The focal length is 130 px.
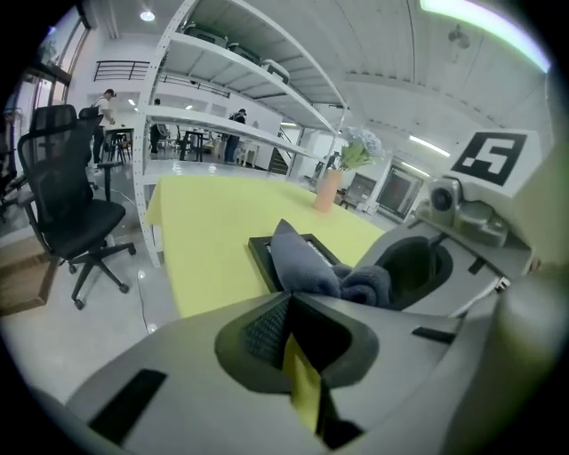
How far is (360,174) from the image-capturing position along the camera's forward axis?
177.36 inches

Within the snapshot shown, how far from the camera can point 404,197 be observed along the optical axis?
17.830 ft

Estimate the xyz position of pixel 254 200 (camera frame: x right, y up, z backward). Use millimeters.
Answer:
(-84, 69, -342)

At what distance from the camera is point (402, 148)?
351.5 centimetres

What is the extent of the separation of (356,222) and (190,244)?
487mm

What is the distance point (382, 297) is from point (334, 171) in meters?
0.391

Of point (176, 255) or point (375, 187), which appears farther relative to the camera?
point (375, 187)

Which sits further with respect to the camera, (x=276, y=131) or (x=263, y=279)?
(x=276, y=131)

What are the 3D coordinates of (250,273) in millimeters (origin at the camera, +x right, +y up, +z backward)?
(-41, -53, -145)

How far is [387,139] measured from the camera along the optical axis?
3380mm

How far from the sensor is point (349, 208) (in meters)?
4.546

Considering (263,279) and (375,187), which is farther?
(375,187)

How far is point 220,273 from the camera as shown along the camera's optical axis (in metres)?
0.131

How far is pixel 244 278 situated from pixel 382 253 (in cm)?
13.5

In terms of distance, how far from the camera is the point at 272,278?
13.0 cm

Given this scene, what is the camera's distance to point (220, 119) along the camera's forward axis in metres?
0.637

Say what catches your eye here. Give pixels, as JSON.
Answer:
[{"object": "cloth", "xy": [302, 262]}]

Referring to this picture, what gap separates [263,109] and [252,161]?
1830mm
